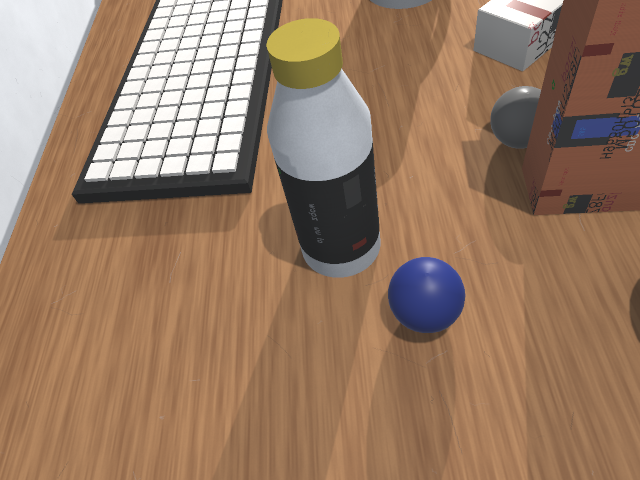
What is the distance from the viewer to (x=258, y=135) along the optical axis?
1.258 feet

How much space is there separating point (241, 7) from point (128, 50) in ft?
0.38

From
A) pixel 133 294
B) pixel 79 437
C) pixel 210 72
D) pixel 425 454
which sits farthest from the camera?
pixel 210 72

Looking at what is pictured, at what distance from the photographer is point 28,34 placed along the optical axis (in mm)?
480

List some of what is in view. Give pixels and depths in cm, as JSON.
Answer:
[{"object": "ball", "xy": [426, 295], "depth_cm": 25.1}]

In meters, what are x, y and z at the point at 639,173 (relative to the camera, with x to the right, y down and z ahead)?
(0.175, -0.036, 0.281)

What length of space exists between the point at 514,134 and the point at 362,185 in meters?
0.13

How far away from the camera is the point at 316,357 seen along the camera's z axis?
27.9cm

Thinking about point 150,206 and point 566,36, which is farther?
point 150,206

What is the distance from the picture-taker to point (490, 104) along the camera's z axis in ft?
1.24

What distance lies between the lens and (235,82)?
41.0 cm

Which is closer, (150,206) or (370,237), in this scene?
(370,237)

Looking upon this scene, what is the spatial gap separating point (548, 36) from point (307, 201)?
0.26m

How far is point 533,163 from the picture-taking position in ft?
1.01

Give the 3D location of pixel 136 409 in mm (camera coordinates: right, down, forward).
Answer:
(-99, 91, 276)

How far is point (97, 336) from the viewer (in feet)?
1.01

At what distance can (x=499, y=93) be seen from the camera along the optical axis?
1.259 feet

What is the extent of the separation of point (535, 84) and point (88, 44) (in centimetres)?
41.9
